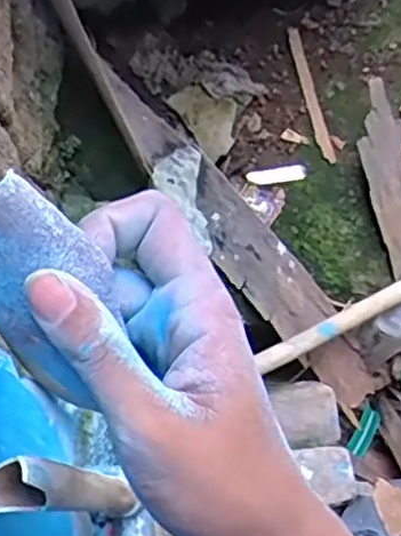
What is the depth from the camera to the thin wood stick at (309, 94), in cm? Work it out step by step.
Edge pixels: (289, 27), (331, 164)
Physical size across the view ≈ 14.6 cm
Size in the image = √((331 - 289)² + (164 - 27)²) = 143 px
Focal length ≈ 710 px
Distance = focal length · physical size / size in the image = 710 · 14.6 / 143 = 72.5 cm
